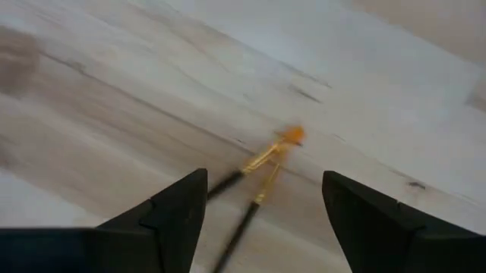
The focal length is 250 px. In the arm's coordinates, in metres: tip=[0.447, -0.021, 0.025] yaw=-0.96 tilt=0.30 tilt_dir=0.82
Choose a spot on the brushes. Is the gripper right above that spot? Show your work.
Brushes: pixel (261, 195)
Spot straight below the gripper: (265, 166)
Offset right in the image: about -0.002 m
Offset up in the image: about -0.018 m
Image right, in the arm's axes = (cos(yaw), sin(yaw)) = (cos(-0.96), sin(-0.96)) = (0.574, -0.819)
Image up, in the arm's axes = (-sin(yaw), cos(yaw)) = (0.819, 0.574)
Move = offset right * image right + offset up * image up = -0.002 * (0.574, -0.819) + (-0.018) * (0.819, 0.574) = (-0.016, -0.009) m
Target = tip + move = (0.447, -0.021) + (-0.016, -0.009) = (0.431, -0.030) m
Distance to move = sqrt((-0.016)^2 + (-0.009)^2) = 0.018 m
Lined up (within 0.02 m)? 0.018 < 0.02, so yes
